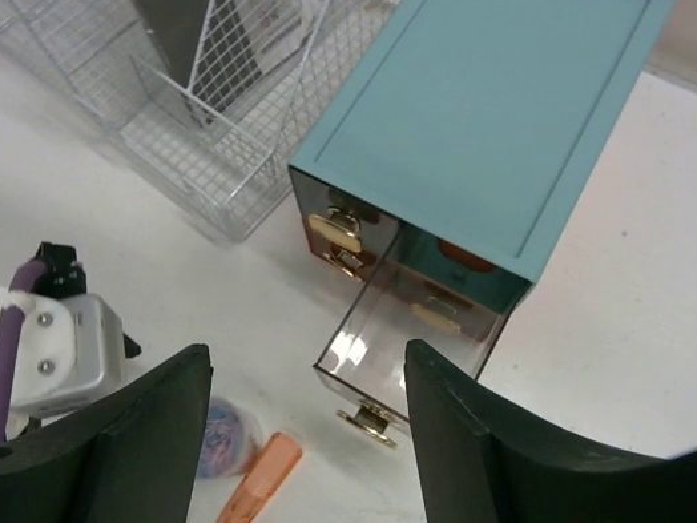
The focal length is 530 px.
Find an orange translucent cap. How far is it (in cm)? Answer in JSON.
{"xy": [279, 455], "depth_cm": 39.2}
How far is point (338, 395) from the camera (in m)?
0.413
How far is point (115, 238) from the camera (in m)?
0.481
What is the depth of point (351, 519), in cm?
38.5
